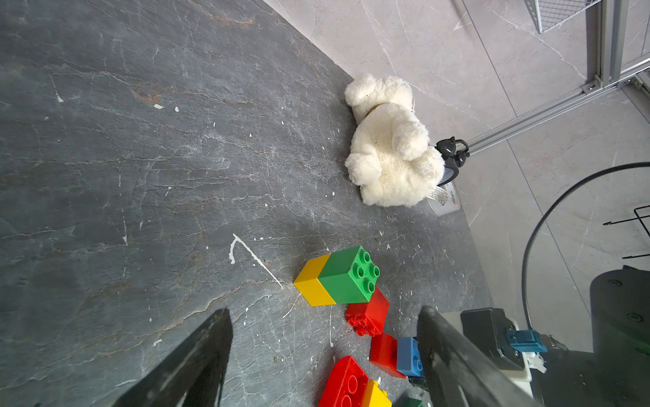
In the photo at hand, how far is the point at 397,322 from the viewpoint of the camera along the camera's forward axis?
1.073ft

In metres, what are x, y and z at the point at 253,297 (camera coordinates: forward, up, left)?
(0.204, -0.087, 0.064)

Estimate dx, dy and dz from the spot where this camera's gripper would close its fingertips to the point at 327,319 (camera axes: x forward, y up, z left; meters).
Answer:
(0.153, -0.078, -0.004)

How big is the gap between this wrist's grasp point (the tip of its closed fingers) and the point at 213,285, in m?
0.129

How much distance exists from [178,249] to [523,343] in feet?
1.004

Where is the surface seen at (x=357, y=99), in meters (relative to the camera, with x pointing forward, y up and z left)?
(0.401, 0.156, -0.058)

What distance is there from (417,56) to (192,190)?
0.550 metres

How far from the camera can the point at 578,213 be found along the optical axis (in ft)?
2.015

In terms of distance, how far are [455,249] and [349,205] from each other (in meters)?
0.400

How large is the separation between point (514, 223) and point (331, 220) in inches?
28.03

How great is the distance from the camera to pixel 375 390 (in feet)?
0.720

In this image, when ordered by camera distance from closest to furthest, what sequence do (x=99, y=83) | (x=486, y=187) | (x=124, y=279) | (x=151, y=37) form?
(x=124, y=279)
(x=99, y=83)
(x=151, y=37)
(x=486, y=187)

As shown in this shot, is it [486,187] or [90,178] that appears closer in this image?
[90,178]

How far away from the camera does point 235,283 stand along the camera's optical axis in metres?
0.197

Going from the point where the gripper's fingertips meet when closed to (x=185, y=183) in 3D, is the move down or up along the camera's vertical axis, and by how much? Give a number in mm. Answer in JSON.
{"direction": "up", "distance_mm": 59}

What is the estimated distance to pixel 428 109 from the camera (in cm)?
67.1

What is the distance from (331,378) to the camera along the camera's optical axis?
218 mm

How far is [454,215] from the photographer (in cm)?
67.6

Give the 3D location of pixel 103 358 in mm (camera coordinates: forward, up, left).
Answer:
(135, -91, 131)

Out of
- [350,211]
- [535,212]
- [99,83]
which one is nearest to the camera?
[99,83]

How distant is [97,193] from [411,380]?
363 mm

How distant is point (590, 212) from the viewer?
0.598 metres

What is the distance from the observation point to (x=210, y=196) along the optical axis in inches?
8.20

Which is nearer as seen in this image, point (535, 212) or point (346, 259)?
point (346, 259)

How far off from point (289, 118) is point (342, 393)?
0.988 ft

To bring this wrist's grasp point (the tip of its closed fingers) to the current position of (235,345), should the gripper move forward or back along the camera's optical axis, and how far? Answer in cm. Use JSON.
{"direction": "forward", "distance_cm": 8.6}

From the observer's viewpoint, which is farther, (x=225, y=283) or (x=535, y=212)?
(x=535, y=212)
